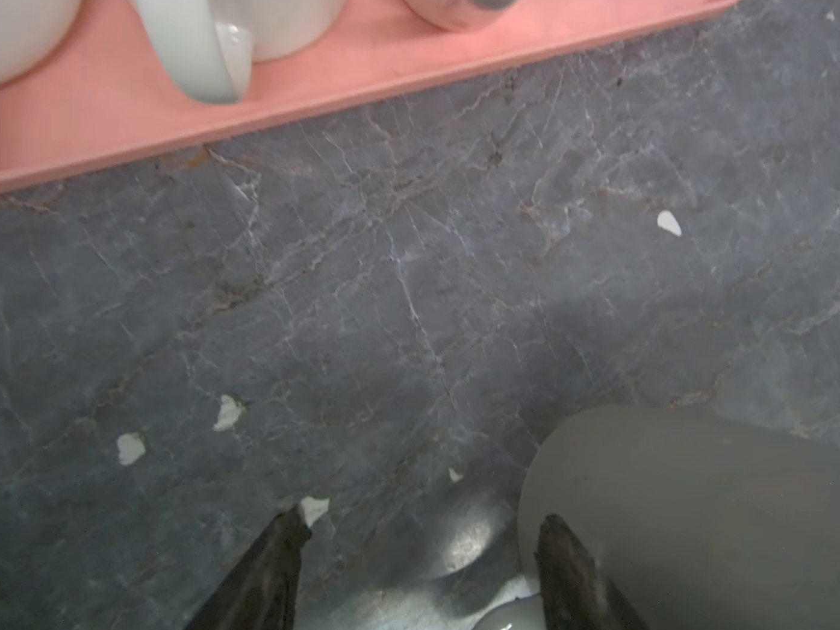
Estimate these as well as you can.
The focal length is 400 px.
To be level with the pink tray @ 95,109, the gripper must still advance 9.0 centimeters.
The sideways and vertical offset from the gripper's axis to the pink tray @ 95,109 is 10.9 centimeters to the left and 8.1 centimeters up.
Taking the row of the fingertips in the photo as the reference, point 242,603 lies below it.
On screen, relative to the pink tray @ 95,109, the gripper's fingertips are lower.
